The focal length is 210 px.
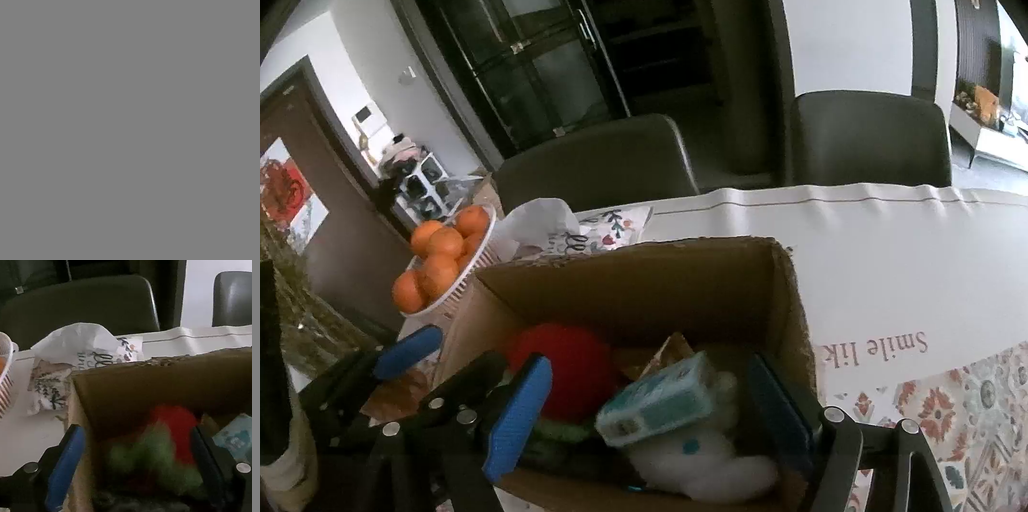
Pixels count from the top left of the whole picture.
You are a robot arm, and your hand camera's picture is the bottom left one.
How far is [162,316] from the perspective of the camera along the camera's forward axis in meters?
1.601

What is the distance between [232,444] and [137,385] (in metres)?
0.111

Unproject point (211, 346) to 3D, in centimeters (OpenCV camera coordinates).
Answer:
(18.6, -8.5, 41.1)

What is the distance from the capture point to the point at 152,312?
1.447 ft

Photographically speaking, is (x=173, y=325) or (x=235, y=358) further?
(x=173, y=325)

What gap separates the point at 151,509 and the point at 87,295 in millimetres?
414

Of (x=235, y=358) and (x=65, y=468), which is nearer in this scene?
(x=65, y=468)

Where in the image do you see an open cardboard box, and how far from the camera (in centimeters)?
(172, 366), 18.3 centimeters

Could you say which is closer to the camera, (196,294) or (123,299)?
(123,299)

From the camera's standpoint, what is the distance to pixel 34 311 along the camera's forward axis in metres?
0.413

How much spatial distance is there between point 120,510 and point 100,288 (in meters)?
0.412

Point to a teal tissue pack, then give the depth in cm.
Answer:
(243, 439), 17.0 cm

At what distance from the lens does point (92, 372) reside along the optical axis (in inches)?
6.95

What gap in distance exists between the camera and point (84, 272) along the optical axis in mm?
1216

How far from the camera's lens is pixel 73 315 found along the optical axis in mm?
425

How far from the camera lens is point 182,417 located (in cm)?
19.4

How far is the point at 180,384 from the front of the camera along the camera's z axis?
205 mm

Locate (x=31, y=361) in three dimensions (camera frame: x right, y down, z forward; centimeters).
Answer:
(-21.0, -5.1, 41.7)

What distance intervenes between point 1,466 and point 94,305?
36.8cm
